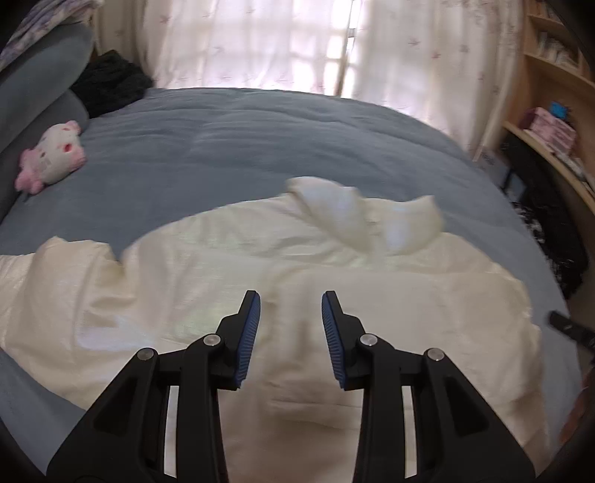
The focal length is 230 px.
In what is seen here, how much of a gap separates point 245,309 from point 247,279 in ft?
0.387

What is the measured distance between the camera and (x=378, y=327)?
0.197 m

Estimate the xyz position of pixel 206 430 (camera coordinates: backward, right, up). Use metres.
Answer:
(-0.040, -0.022, -0.047)

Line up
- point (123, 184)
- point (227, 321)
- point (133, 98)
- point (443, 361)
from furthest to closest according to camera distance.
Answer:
point (133, 98) → point (123, 184) → point (227, 321) → point (443, 361)

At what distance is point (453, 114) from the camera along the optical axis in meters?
1.009

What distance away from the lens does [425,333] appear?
0.195 metres

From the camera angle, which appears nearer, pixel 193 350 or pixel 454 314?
pixel 193 350

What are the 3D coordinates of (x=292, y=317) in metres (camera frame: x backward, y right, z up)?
(-0.195, -0.001, -0.065)

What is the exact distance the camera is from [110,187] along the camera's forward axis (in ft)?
1.185

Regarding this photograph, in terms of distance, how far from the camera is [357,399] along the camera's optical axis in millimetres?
153

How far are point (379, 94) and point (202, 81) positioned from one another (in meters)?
1.114

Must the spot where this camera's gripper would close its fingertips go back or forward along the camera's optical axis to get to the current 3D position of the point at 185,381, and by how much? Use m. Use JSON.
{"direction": "back", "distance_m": 0.075}

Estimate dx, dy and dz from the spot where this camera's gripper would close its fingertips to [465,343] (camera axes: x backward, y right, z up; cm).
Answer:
(-5.5, 19.2, -7.7)

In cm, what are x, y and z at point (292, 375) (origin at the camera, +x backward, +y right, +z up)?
(-16.2, -0.1, -10.5)

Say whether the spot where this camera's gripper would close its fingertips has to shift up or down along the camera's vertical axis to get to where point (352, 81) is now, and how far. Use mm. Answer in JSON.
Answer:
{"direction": "up", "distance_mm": 1007}

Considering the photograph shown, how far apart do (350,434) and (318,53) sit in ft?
5.145

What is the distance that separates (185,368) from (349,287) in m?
0.189

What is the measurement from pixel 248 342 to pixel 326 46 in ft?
4.996

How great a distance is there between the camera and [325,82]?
1.135 m

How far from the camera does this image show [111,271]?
0.633 ft

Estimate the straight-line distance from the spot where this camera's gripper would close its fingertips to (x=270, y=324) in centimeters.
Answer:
7.2

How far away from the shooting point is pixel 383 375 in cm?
5.9

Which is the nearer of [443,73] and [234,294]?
[234,294]

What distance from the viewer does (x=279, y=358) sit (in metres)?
0.171

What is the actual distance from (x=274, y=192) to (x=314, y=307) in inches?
9.71

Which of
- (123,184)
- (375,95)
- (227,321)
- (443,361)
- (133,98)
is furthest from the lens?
(375,95)

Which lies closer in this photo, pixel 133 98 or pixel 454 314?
pixel 454 314
